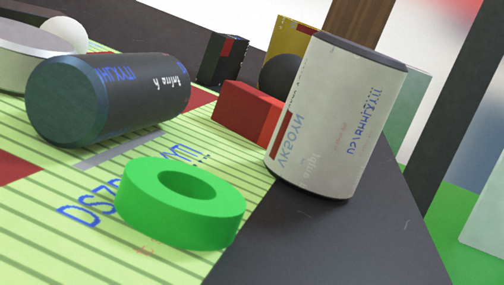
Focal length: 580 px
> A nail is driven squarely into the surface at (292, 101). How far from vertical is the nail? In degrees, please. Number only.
90
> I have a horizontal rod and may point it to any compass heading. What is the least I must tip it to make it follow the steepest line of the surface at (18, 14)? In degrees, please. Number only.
88
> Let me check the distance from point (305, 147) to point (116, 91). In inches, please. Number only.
6
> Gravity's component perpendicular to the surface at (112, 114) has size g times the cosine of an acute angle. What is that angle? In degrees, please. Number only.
82
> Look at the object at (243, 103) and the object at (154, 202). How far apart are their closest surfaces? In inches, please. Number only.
7
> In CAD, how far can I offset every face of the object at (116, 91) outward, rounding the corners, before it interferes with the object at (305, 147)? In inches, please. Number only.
3
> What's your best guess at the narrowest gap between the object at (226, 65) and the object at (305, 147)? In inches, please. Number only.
8
